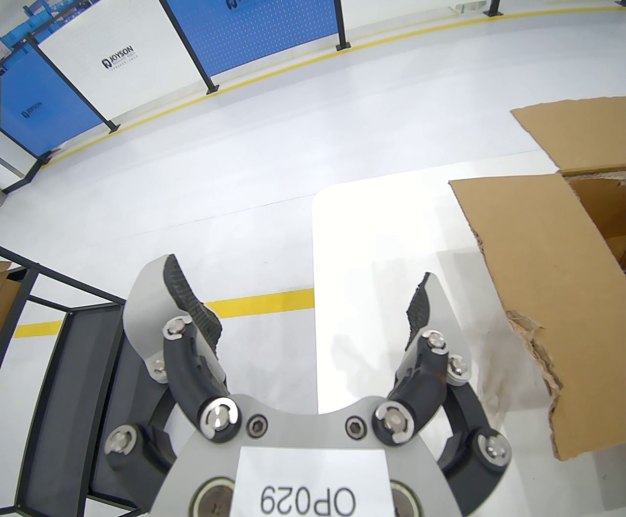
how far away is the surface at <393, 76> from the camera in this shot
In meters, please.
1.731
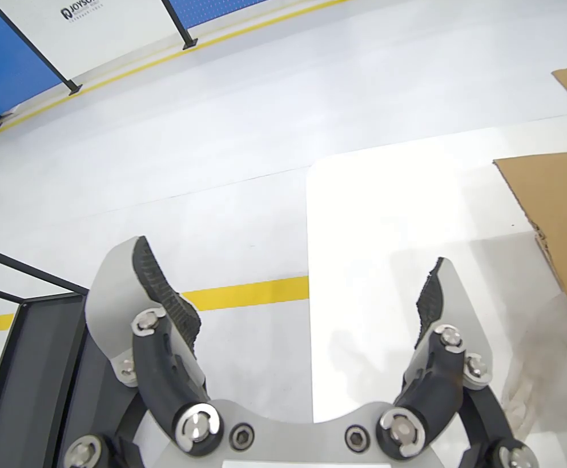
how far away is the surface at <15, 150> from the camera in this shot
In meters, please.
2.465
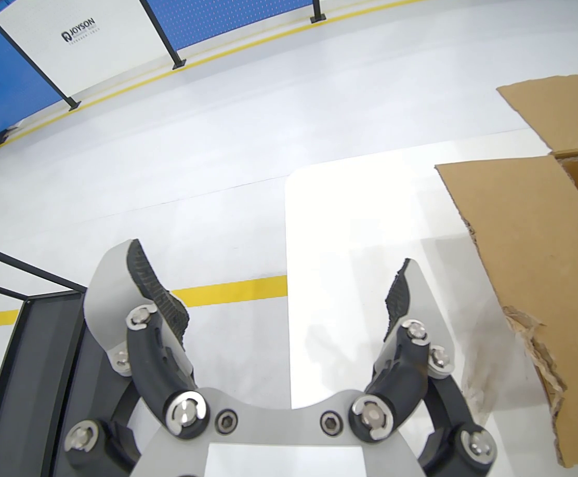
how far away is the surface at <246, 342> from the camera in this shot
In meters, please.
0.995
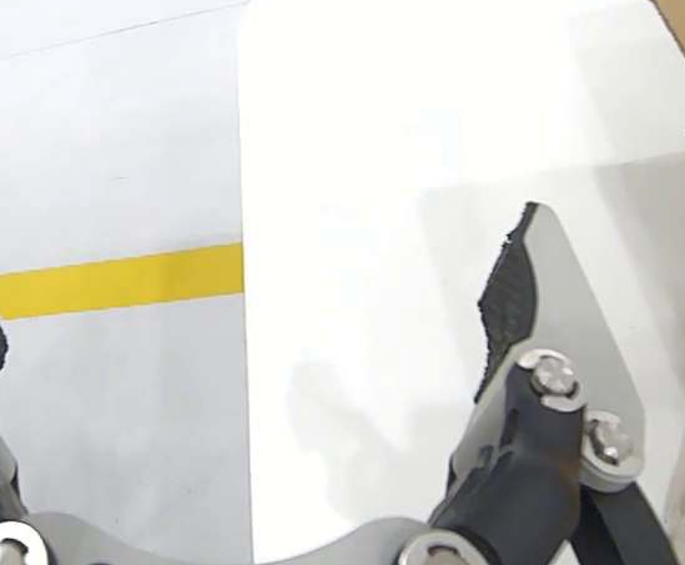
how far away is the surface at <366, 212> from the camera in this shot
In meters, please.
0.397
